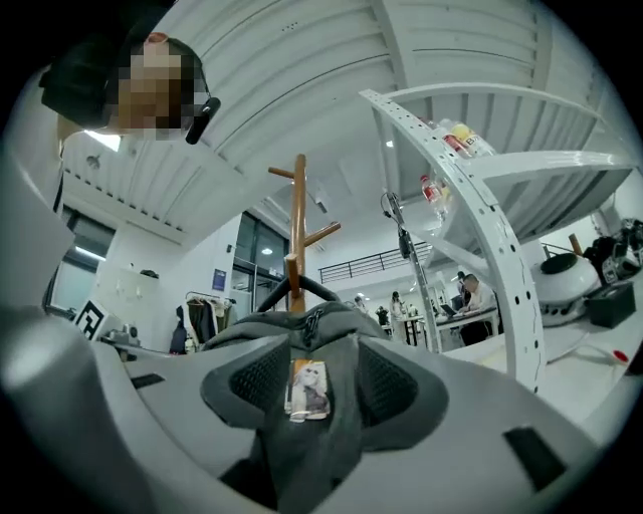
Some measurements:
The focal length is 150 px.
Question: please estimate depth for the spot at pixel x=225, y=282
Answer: 3.13 m

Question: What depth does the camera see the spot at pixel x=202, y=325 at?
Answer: 2.14 m

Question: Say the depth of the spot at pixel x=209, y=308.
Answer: 2.31 m

